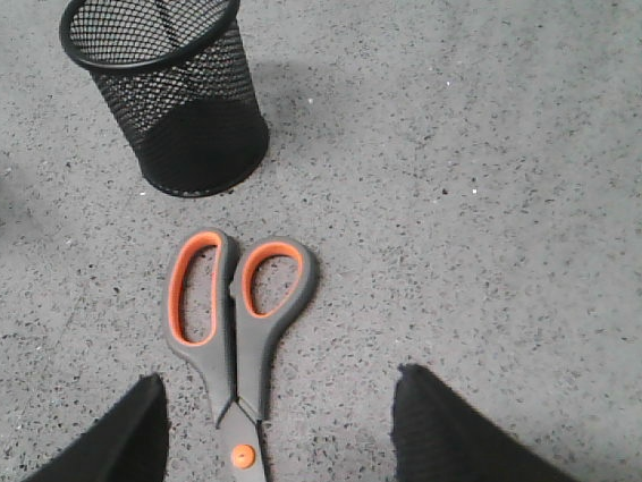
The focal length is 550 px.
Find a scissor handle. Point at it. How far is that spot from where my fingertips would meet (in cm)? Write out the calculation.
Where the fingertips would meet: at (287, 411), depth ≈ 11.7 cm
Scissor handle: at (210, 354), depth ≈ 25.7 cm
Forward = object depth - fingertip depth = 25.7 - 11.7 = 14.0 cm
Right of the fingertips ≈ -3.5 cm
Down from the fingertips ≈ 1.2 cm
Distance = sqrt(forward^2 + right^2 + down^2) = sqrt(14.0^2 + (-3.5)^2 + 1.2^2) = 14.5 cm
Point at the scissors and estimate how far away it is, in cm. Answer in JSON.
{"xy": [233, 357], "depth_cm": 25.8}
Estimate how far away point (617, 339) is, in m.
0.24
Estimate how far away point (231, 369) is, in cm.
25.4
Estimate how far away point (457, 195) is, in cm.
29.5
